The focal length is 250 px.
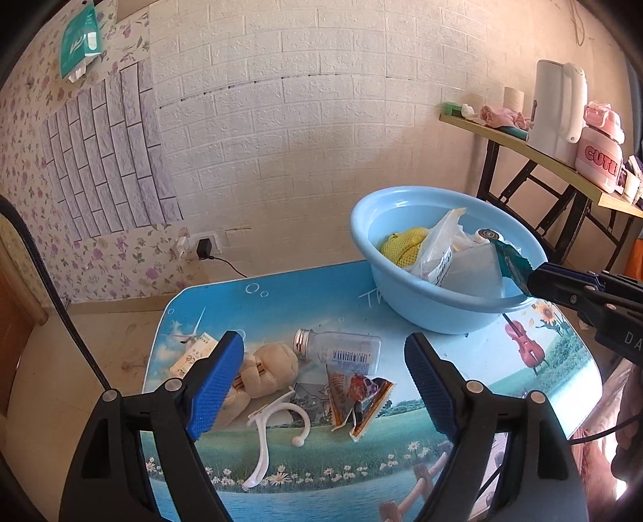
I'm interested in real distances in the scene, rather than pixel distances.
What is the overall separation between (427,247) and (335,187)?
64.2 centimetres

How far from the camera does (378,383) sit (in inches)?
7.95

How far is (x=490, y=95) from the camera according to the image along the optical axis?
1.840ft

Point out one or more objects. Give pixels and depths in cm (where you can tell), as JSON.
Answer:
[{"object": "plugged wall socket", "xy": [205, 245], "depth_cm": 78.9}, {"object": "light blue basin", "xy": [402, 281], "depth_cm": 19.2}, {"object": "clear bottle", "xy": [342, 351]}, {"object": "white kettle", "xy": [557, 113]}, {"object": "white hook", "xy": [265, 438], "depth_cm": 17.0}, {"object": "paper slip", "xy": [193, 353]}]

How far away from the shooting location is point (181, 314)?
298 mm

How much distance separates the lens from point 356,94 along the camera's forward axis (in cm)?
57.6

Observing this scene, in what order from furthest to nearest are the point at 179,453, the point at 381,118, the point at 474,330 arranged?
the point at 381,118, the point at 474,330, the point at 179,453

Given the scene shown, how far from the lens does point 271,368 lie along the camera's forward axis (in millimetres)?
193

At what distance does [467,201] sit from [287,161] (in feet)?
1.759

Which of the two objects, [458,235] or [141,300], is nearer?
[458,235]

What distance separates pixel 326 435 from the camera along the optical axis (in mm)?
179

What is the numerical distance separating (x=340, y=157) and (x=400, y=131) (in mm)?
212

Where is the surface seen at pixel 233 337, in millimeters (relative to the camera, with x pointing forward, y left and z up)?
(107, 42, -32)

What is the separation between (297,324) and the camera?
0.925 ft

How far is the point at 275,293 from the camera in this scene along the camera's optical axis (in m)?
0.323

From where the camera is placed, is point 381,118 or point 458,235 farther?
point 381,118

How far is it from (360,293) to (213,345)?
0.190 metres

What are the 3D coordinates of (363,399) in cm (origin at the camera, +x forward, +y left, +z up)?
(17.4, -3.2, -10.4)
